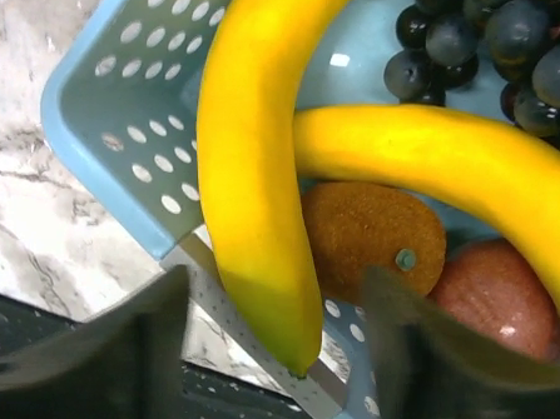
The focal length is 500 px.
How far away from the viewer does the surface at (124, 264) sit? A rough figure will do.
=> Around 0.27 m.
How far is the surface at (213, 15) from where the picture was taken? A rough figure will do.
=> Around 0.19 m.
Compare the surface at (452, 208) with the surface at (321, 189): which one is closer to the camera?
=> The surface at (321, 189).
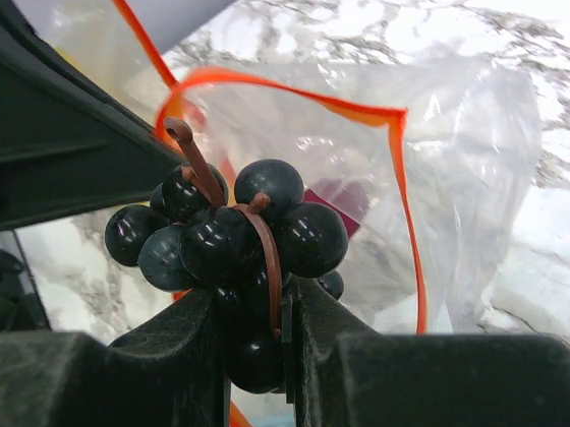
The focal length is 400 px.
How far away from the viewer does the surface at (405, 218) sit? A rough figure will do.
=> Around 0.38 m.
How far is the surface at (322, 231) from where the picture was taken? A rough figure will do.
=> Around 0.10 m.
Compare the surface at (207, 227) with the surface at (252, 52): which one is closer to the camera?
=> The surface at (207, 227).
